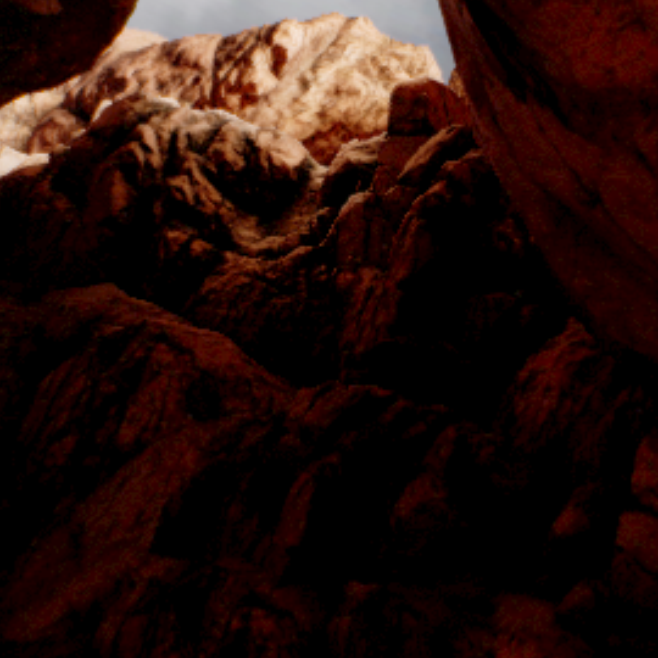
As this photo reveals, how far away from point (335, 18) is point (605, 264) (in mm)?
38424

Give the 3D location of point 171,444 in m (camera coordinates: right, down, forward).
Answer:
(-4.08, 2.83, 21.52)

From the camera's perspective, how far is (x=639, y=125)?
7.33 meters

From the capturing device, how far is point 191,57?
4208 centimetres

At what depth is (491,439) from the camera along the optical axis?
1707 cm

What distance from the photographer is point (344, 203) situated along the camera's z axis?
108ft

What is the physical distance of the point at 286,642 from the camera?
1431cm

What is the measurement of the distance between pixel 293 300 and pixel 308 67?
18.1 meters

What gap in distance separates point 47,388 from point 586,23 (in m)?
23.2

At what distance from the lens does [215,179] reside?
118ft

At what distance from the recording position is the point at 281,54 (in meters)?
39.5

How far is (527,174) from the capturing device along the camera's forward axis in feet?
35.6

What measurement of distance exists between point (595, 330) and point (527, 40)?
20.8 feet

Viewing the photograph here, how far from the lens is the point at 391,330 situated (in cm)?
2460

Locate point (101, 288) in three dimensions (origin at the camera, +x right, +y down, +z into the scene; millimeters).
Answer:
(-9147, -1938, 32267)

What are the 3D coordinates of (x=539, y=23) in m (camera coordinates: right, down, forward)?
(1.99, -2.90, 6.88)

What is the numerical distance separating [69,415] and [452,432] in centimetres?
1170

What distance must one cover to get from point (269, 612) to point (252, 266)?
18.7 m
